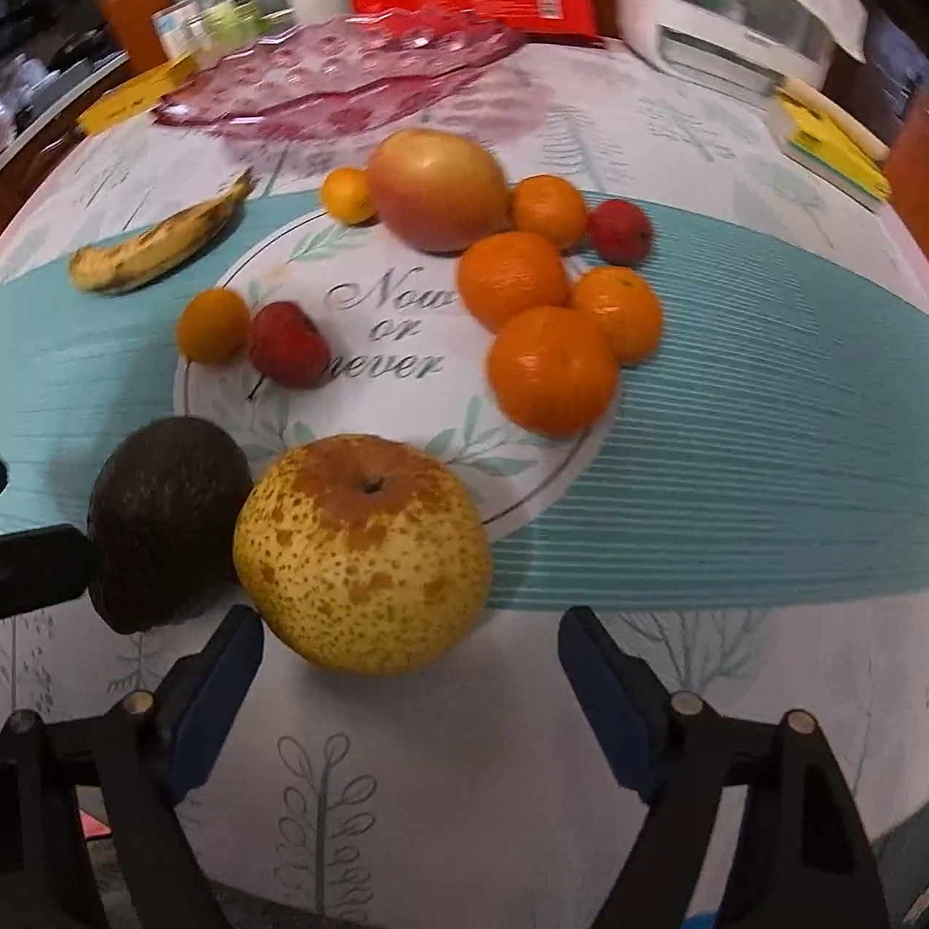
Prompt: With image x growing to the right, if the target is the dark avocado and the gripper is at the apple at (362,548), is the error (target x minus gripper x) negative or positive?
A) positive
B) negative
Response: B

Prompt: Which direction should the dark avocado be nudged, right or left, to bring it sideways toward the apple in the picture?
A) right
B) left
Response: A

